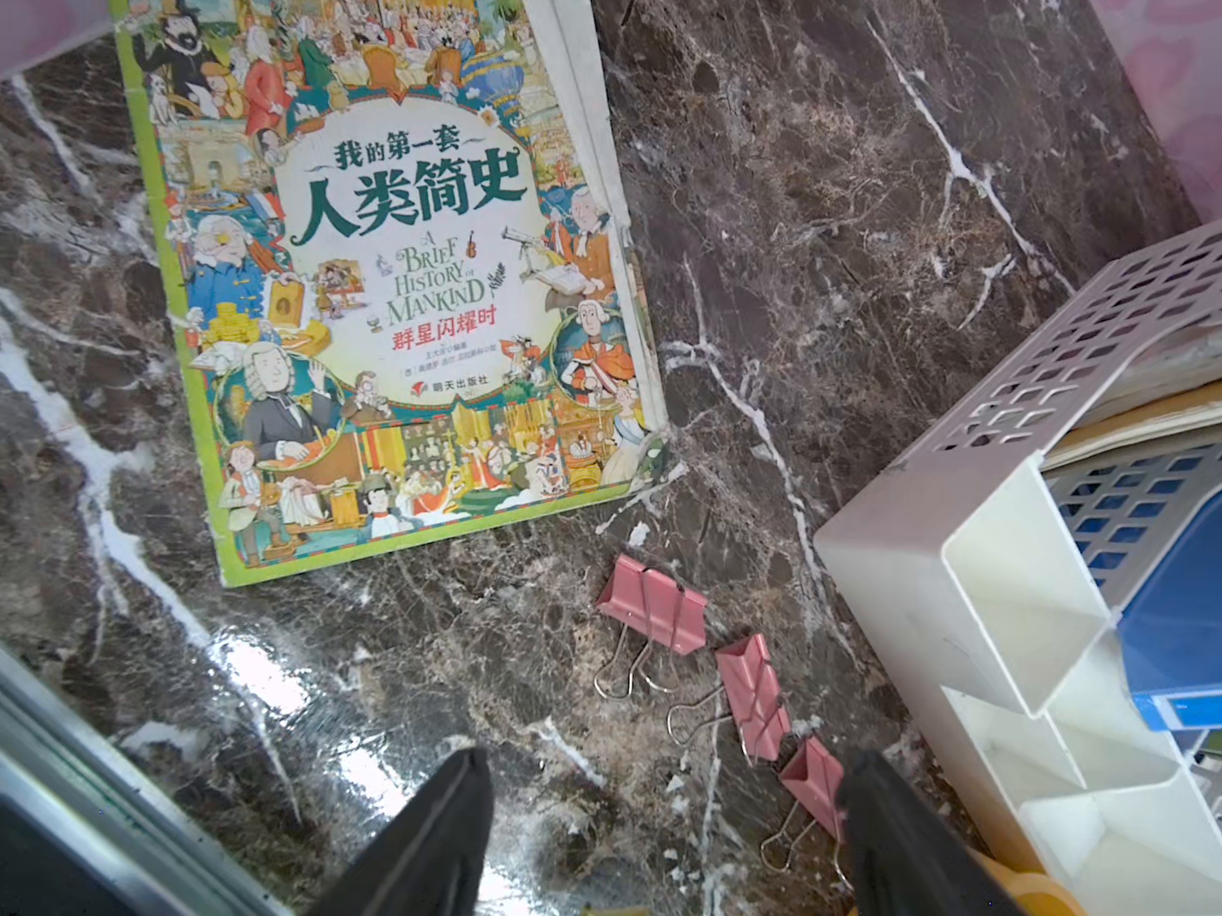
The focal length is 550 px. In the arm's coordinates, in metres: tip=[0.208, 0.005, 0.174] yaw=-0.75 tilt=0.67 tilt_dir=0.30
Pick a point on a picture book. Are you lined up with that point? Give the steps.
Picture book: pixel (404, 290)
Spot straight below the gripper: (533, 623)
Offset right in the image ≈ -0.058 m
Offset up in the image ≈ 0.136 m
Image right, in the arm's axes = (cos(yaw), sin(yaw)) = (cos(-0.75), sin(-0.75)) = (0.732, -0.682)
Image up, in the arm's axes = (-sin(yaw), cos(yaw)) = (0.682, 0.732)
Move = offset right · image right + offset up · image up = -0.058 · (0.732, -0.682) + 0.136 · (0.682, 0.732) = (0.050, 0.139) m
Target = tip + move = (0.208, 0.005) + (0.050, 0.139) = (0.258, 0.144) m
Distance to move = √(0.050² + 0.139²) = 0.148 m
Lined up (within 0.02 m)? 0.148 ≥ 0.02, so no
